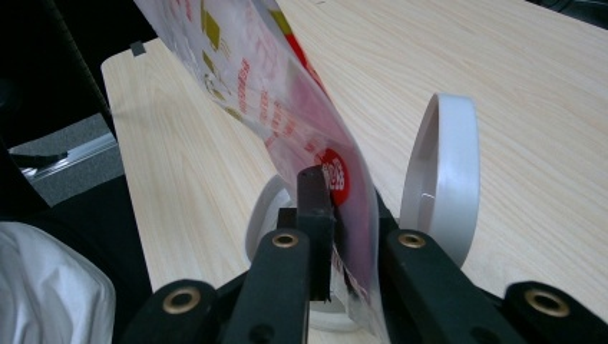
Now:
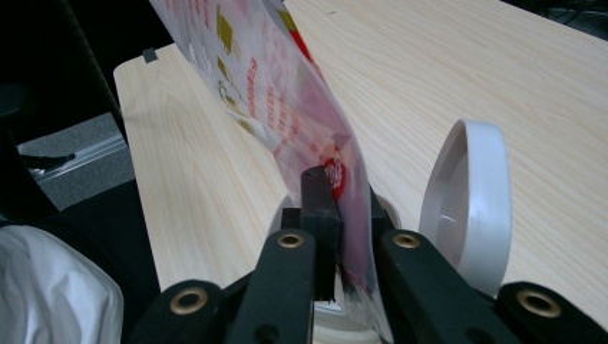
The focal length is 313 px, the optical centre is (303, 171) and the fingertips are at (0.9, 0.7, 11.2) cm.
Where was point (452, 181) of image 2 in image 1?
[432, 159]
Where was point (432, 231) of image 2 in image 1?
[414, 210]
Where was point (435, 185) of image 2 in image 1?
[415, 164]
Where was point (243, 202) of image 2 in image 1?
[232, 192]
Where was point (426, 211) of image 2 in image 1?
[408, 191]
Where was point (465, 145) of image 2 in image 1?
[437, 118]
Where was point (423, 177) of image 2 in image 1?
[407, 158]
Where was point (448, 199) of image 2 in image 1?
[428, 177]
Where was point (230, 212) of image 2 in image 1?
[219, 203]
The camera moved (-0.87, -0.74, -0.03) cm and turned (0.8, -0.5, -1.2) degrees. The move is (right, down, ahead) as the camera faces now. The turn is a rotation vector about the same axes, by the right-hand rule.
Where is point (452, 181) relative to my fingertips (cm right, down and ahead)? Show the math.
Match in image 1: (432, 159)
Lens distortion: small
Without the rotation = (432, 159) rotated by (-0.8, 0.5, 1.2) degrees = (435, 166)
Parallax in x = 435 - 452 = -17 px
Pixels from centre = 435 - 303 = 132 px
Depth = (focal length × move right - pixels from centre × move ahead) / parallax = (313 × (-0.87) - 132 × (-0.03)) / (-17) = (-272.31 - (-3.96)) / (-17) = -268.35 / (-17) = 15.8 cm
Right of the camera = (x - centre x) × depth / focal length = (452 - 303) × 15.8 / 313 = 7.5 cm
Down from the camera = (y - centre y) × depth / focal length = (181 - 171) × 15.8 / 313 = 0.5 cm
Offset = (right, down, depth) - fingertips = (7.5, 0.5, 15.8) - (0.9, 0.7, 11.2) = (6.6, -0.2, 4.6) cm
Between the fingers? no
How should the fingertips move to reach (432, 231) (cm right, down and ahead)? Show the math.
Match in image 1: (414, 210)
Lens distortion: small
Without the rotation = (414, 210) rotated by (-0.8, 0.5, 1.2) degrees = (416, 217)
Parallax in x = 416 - 432 = -16 px
Pixels from centre = 416 - 303 = 113 px
Depth = (focal length × move right - pixels from centre × move ahead) / parallax = (313 × (-0.87) - 113 × (-0.03)) / (-16) = (-272.31 - (-3.39)) / (-16) = -268.92 / (-16) = 16.8 cm
Right of the camera = (x - centre x) × depth / focal length = (432 - 303) × 16.8 / 313 = 6.9 cm
Down from the camera = (y - centre y) × depth / focal length = (231 - 171) × 16.8 / 313 = 3.2 cm
Offset = (right, down, depth) - fingertips = (6.9, 3.2, 16.8) - (0.9, 0.7, 11.2) = (6.0, 2.5, 5.6) cm
Between the fingers? no
